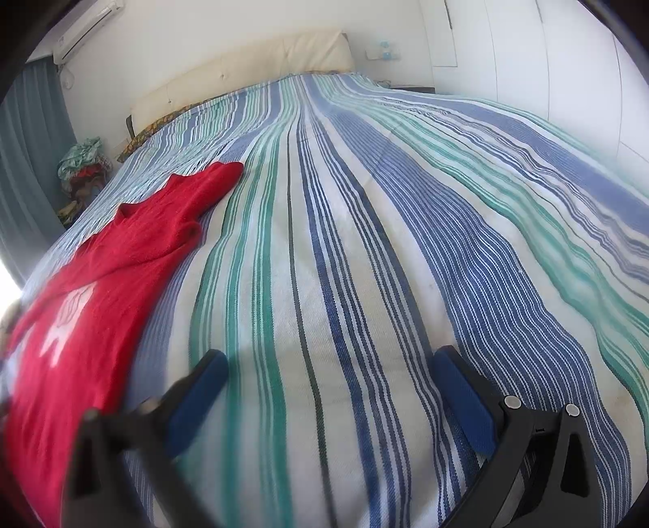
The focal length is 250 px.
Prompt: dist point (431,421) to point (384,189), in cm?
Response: Straight line: 15.8 centimetres.

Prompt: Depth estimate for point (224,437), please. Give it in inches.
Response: Looks like 3.0 inches.

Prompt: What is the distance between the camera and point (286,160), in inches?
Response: The depth is 10.6 inches.

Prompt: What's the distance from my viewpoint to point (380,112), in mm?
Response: Approximately 357 millimetres.

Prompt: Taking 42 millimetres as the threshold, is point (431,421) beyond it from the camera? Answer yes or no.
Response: Yes

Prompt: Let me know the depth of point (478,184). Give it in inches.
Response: 6.4 inches from the camera.

